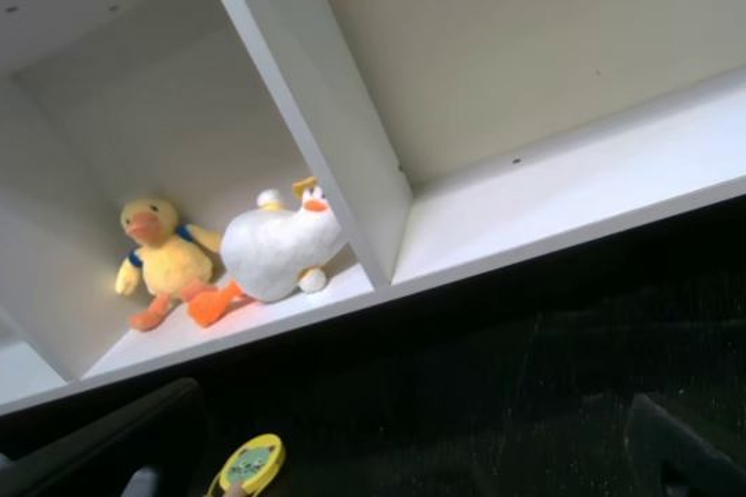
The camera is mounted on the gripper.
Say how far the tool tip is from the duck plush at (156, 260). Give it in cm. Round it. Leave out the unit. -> 45
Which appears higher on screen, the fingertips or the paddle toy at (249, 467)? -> the fingertips
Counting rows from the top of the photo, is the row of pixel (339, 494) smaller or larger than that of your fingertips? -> larger
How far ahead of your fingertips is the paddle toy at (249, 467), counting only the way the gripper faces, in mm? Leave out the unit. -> 144
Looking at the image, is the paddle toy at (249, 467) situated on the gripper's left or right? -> left
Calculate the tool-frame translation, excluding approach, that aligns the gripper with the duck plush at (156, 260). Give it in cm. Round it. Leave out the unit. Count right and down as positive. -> (-27, 15)
